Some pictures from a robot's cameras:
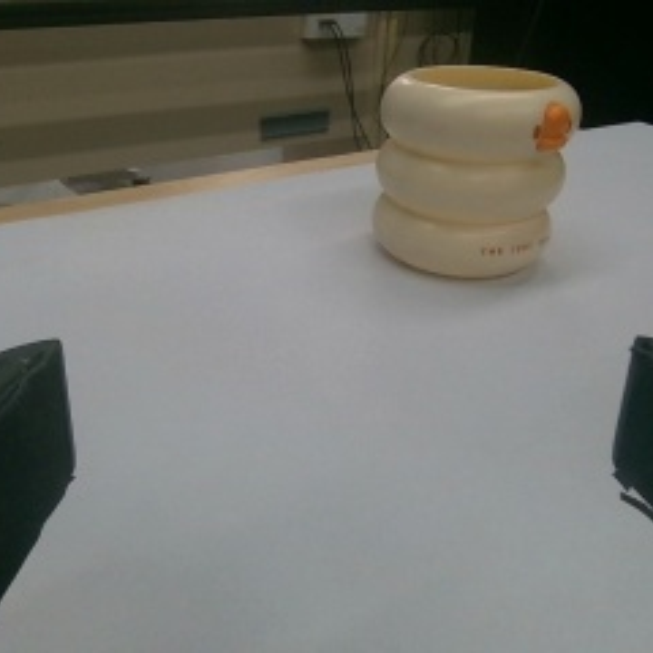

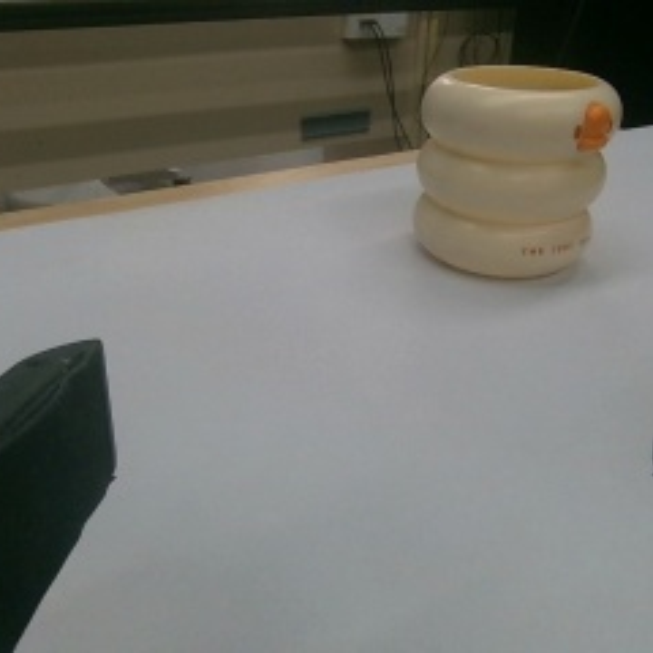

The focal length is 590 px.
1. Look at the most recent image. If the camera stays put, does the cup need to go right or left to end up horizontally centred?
left
